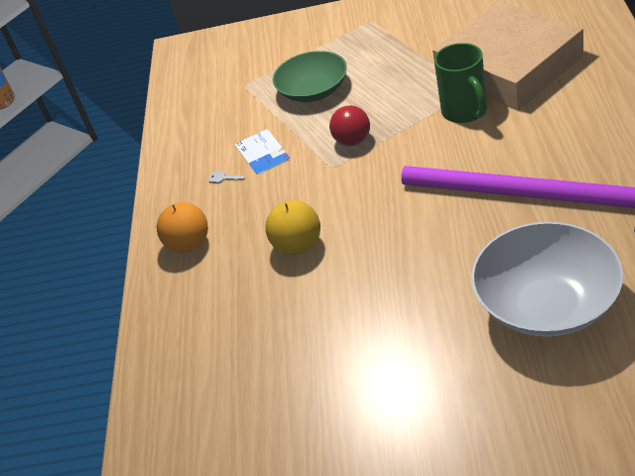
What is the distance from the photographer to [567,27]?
1349mm

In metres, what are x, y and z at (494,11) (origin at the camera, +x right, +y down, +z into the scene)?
(0.264, -0.338, 1.414)

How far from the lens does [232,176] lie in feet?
4.382

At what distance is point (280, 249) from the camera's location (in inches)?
46.34

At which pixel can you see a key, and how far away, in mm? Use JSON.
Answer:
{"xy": [221, 177], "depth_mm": 1338}

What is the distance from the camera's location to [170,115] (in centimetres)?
147.6

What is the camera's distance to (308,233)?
3.820 ft

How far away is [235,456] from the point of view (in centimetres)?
100.5

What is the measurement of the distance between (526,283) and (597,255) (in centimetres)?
8.5

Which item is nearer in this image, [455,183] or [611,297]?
[611,297]

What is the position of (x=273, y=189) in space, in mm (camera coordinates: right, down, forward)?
(-61, -66, 1301)

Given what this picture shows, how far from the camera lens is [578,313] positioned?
1042mm

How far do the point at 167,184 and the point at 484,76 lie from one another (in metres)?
0.473

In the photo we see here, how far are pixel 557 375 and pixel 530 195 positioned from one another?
10.55 inches

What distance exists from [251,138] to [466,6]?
0.428m

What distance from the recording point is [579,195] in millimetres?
1150

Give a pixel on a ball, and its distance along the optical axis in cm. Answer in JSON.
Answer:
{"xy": [349, 125], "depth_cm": 129.2}

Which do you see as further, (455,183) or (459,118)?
(459,118)
